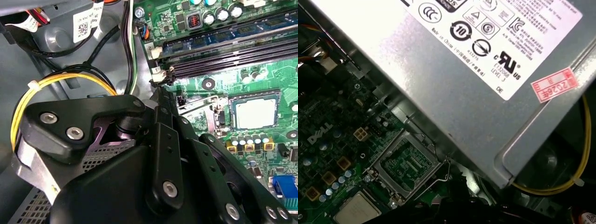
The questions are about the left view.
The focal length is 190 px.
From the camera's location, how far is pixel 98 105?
96 millimetres

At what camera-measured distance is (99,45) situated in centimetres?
17.1

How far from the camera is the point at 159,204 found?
6.0 centimetres

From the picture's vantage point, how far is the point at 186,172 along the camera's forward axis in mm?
89

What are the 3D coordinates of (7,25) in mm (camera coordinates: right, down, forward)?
(-78, -47, 101)

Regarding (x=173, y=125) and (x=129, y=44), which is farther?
(x=129, y=44)

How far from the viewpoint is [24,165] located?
0.256ft

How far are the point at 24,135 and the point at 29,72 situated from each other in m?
0.13

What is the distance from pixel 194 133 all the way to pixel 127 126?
1.78 inches

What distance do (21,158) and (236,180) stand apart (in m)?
0.10

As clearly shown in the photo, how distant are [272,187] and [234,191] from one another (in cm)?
18.2

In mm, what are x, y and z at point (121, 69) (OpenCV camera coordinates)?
(-27, -41, 186)

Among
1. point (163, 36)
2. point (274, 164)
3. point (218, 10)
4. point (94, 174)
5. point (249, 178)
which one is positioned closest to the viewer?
point (94, 174)

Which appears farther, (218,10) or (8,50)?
(8,50)

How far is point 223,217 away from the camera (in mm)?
61

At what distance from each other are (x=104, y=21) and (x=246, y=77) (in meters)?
0.13

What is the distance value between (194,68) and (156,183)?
0.12m

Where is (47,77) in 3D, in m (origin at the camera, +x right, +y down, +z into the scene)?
(-0.067, -0.022, 0.121)

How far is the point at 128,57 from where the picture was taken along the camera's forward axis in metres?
0.16

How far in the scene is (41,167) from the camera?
2.74 inches

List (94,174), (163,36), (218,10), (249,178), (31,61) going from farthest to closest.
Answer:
(31,61)
(163,36)
(218,10)
(249,178)
(94,174)

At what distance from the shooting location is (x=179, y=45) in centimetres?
13.6

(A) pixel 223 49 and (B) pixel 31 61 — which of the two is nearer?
(A) pixel 223 49
